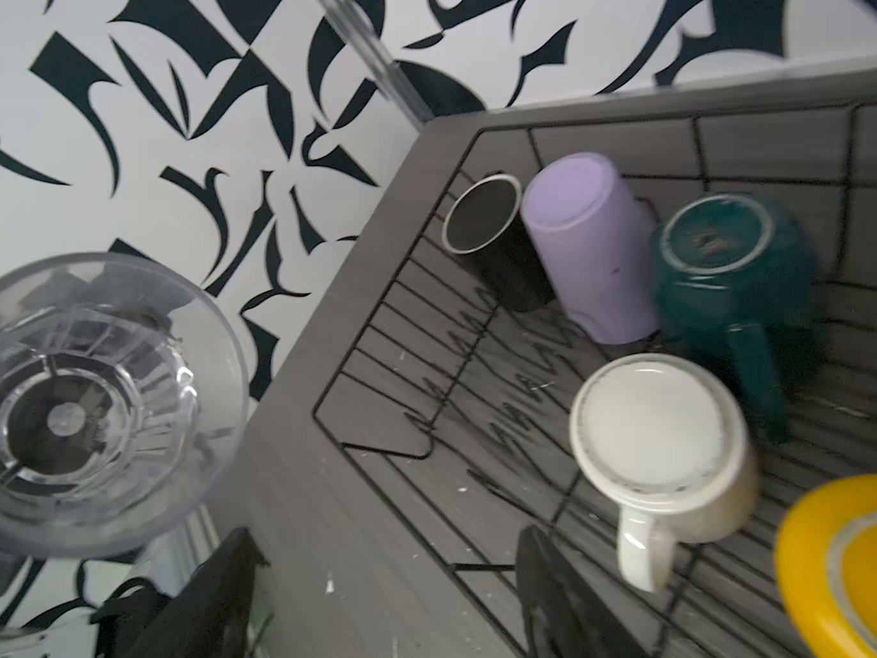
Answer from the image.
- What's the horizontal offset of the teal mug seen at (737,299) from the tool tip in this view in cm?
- With respect to the gripper tips, the lateral displacement of the teal mug seen at (737,299) is 17.9 centimeters right.
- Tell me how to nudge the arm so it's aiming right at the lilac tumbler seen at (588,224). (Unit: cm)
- For a straight-on approach to the lilac tumbler seen at (588,224), shift the end effector 12.8 centimeters right and 0.7 centimeters up.
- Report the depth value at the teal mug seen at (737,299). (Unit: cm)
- Relative to the camera, the teal mug seen at (737,299) sits at a depth of 21.6 centimeters.
